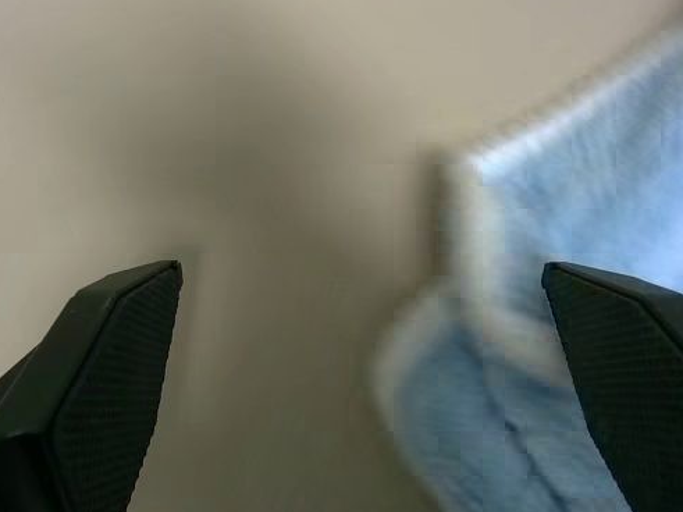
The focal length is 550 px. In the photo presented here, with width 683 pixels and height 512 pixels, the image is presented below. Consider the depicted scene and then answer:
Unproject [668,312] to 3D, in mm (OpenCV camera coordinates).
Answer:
(43, 7, 76)

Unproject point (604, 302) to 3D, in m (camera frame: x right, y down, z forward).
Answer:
(0.040, 0.007, 0.086)

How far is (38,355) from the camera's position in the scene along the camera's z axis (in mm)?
64

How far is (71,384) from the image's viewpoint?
61 mm

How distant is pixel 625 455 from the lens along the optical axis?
8.1 centimetres

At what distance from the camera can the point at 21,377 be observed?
0.06 metres

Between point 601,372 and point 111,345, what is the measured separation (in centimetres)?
7.2

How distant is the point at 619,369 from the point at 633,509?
0.75 inches

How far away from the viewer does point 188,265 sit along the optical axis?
0.383ft

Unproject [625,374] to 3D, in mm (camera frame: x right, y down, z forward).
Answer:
(40, 17, 81)

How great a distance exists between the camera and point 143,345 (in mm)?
82

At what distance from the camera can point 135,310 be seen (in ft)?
0.26

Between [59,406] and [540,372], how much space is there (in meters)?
0.08

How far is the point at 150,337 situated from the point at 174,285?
15 millimetres

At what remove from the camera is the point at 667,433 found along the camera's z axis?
7.2 centimetres

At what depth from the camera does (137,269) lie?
9.3 cm
